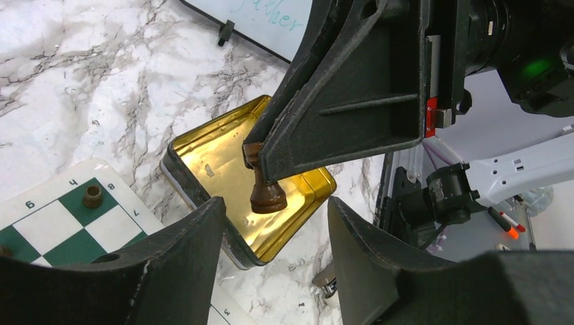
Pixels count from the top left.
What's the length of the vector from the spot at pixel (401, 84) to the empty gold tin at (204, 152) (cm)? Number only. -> 29.2
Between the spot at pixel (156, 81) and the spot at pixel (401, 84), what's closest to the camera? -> spot at pixel (401, 84)
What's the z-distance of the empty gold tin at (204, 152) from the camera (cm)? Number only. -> 38.0
